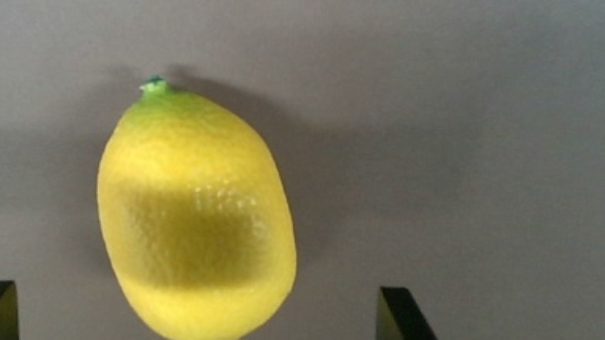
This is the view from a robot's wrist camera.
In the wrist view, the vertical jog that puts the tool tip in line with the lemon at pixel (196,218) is 0.020 metres up.
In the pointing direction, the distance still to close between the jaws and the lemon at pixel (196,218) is 0.022 metres.
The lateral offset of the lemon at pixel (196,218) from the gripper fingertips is 0.002 metres left.
